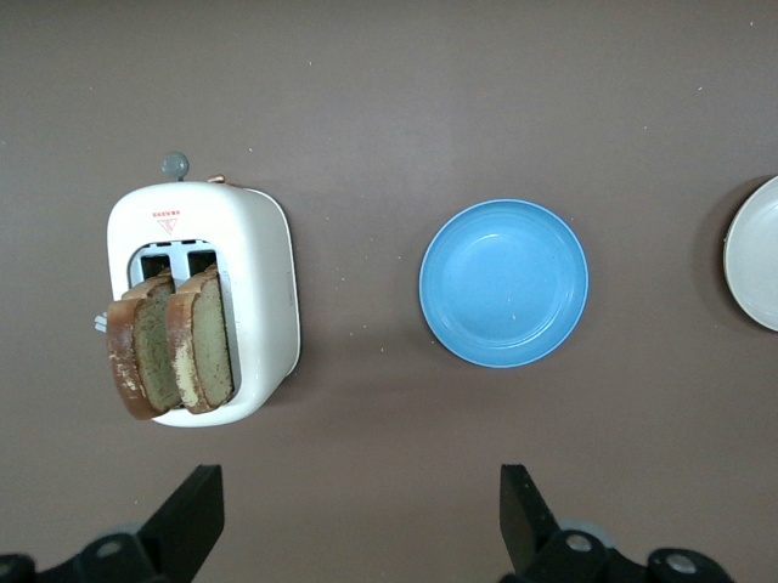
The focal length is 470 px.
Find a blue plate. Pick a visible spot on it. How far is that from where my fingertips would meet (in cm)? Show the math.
Where the fingertips would meet: pixel (363, 474), depth ≈ 16.4 cm
Blue plate: pixel (503, 279), depth ≈ 56.4 cm
Ahead = object depth - fingertip depth = 56.4 - 16.4 = 40.0 cm
Right of the fingertips ≈ 14.3 cm
Down from the fingertips ≈ -8.2 cm
Total distance = √(ahead² + right² + down²) = √(40.0² + 14.3² + (-8.2)²) = 43.3 cm
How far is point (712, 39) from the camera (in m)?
0.534
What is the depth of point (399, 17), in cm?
53.0
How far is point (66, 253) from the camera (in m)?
0.564
